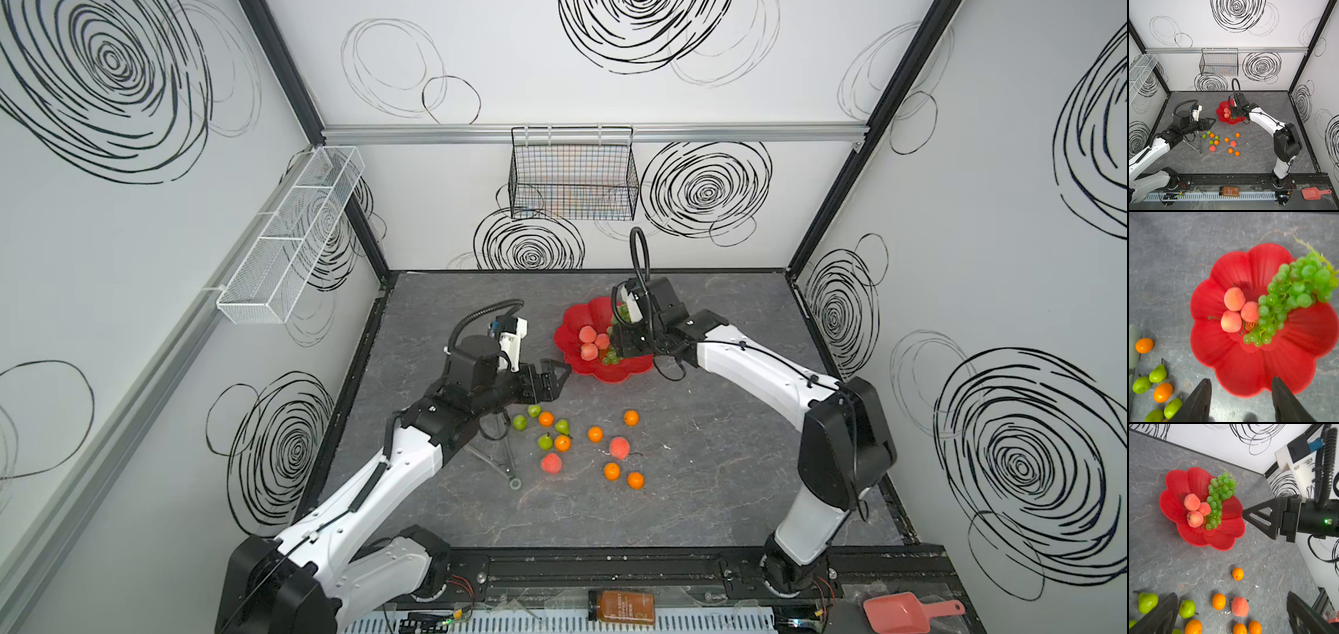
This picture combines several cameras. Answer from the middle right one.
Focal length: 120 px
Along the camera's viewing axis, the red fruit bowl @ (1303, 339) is 20.2 cm out.
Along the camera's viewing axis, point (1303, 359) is 18.2 cm out.
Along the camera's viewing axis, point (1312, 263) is 16.1 cm out.
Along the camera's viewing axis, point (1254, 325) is 24.7 cm out.
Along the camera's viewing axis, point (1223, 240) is 31.5 cm out.
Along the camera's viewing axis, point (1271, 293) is 20.5 cm out.
